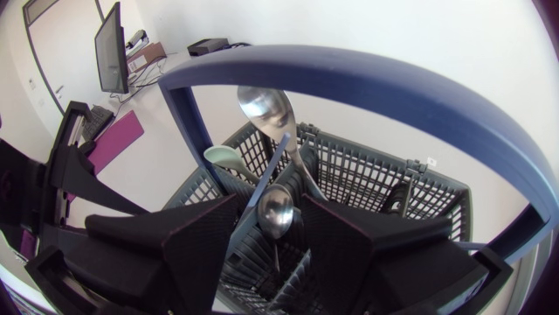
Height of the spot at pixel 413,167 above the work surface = 4.5 inches
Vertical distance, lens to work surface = 9.3 inches
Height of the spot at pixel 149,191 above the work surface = 0.0 inches
